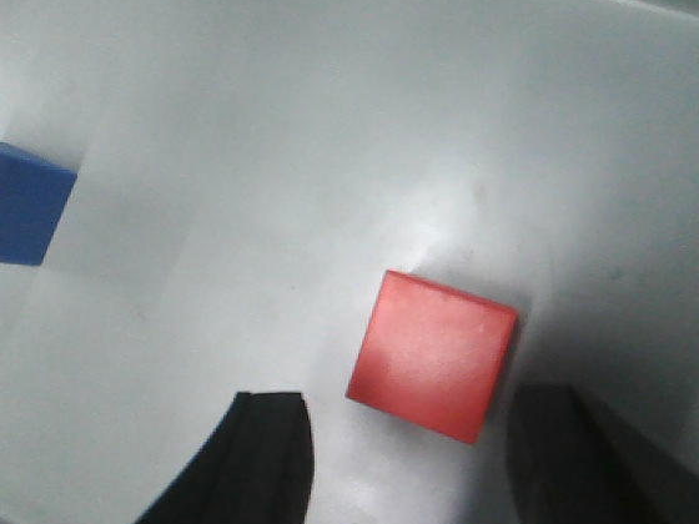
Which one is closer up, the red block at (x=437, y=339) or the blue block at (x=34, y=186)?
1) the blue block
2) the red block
2
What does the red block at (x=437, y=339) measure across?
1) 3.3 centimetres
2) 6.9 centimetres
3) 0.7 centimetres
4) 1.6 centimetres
1
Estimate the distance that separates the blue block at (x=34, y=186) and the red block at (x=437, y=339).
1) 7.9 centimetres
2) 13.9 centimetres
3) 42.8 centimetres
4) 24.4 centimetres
2
